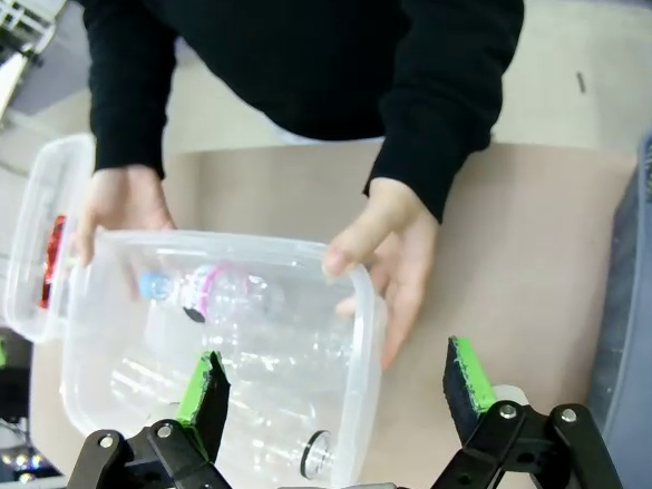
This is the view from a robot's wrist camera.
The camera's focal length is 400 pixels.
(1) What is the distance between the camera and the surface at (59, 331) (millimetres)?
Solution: 488
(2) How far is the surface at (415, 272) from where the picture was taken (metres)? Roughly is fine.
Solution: 0.30
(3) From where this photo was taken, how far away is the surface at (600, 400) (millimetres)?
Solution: 234
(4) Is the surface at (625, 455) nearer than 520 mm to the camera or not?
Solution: Yes
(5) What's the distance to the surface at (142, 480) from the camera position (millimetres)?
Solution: 88
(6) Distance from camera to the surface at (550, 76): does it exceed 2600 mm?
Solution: No
